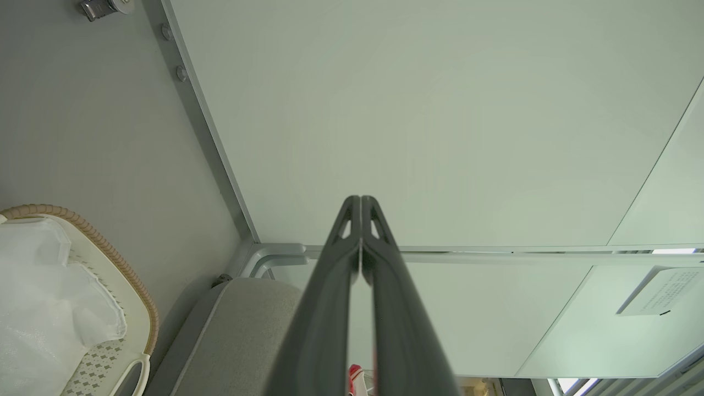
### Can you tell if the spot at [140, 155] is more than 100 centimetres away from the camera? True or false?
false

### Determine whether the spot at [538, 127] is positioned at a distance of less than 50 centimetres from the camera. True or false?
false

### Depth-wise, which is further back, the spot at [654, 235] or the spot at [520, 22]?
The spot at [654, 235] lies farther out.

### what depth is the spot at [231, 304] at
About 63.0 centimetres.

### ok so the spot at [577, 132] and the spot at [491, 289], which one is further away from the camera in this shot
The spot at [491, 289], it's more distant.

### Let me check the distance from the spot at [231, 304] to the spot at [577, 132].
roughly 90.9 centimetres

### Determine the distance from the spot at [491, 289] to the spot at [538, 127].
Approximately 65.0 centimetres.

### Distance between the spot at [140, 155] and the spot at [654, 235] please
They're about 140.3 centimetres apart.

